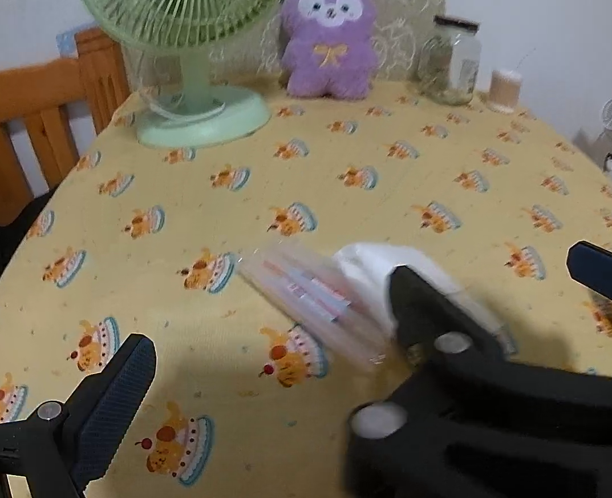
Depth reading at the point at [232, 319]?
[A] 28 cm
[B] 20 cm
[C] 14 cm
[D] 10 cm
Answer: [B] 20 cm
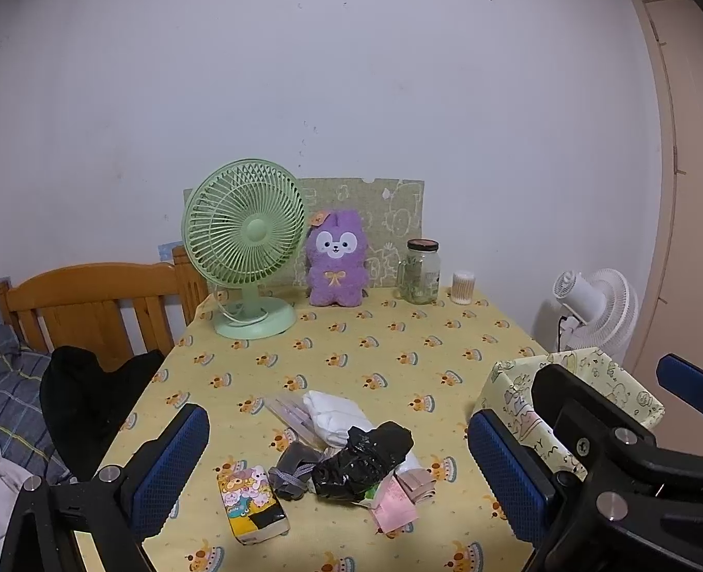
Depth reading at the point at [495, 265]?
[A] 9 cm
[B] 40 cm
[C] 84 cm
[D] 19 cm
Answer: [C] 84 cm
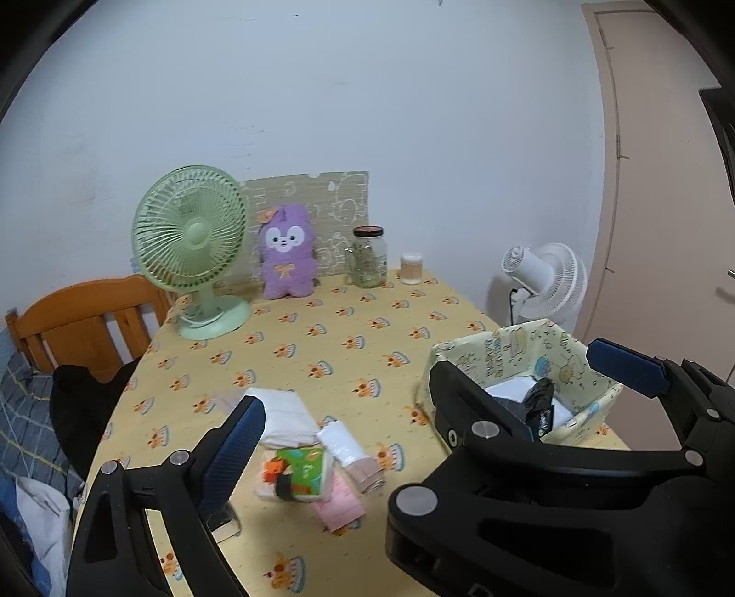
Depth reading at the point at [272, 454]?
[A] 16 cm
[B] 39 cm
[C] 25 cm
Answer: [C] 25 cm
